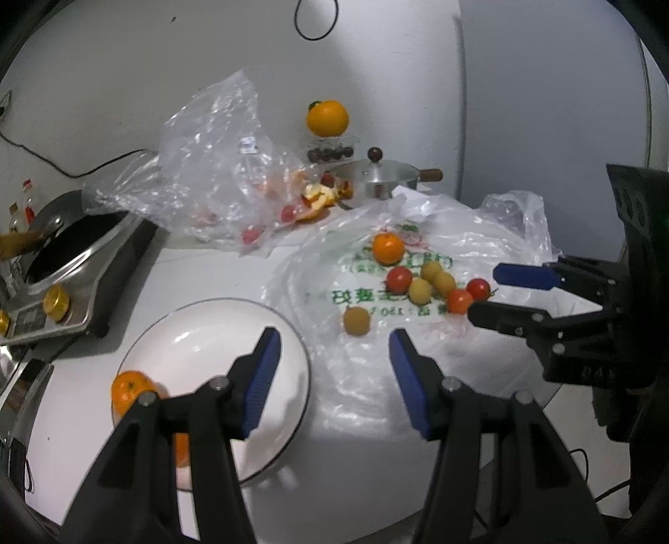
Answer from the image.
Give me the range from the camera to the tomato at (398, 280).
Roughly 25.9 cm from the viewpoint.
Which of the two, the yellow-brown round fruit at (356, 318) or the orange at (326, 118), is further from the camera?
The orange, I'd say.
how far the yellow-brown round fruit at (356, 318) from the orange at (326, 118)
Estimated: 45.8 cm.
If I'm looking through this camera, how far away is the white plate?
21.3 cm from the camera.
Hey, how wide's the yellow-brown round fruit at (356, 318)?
About 2.4 cm across.
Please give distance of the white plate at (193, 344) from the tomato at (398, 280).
That's roughly 21.5 cm.
